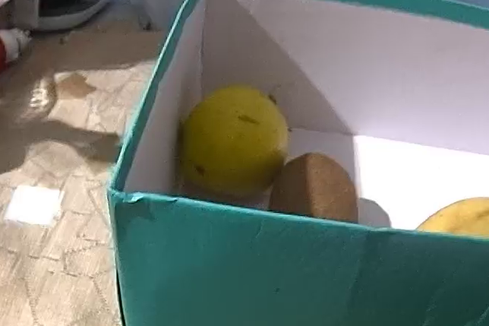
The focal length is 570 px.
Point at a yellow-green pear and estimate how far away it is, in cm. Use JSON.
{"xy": [234, 139], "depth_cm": 28.7}
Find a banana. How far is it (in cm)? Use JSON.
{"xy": [488, 218], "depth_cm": 29.2}
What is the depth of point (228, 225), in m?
0.164
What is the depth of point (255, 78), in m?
0.358
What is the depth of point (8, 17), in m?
0.459
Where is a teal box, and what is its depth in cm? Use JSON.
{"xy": [420, 315], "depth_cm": 19.0}
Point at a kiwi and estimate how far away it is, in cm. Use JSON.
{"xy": [313, 188], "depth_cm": 28.2}
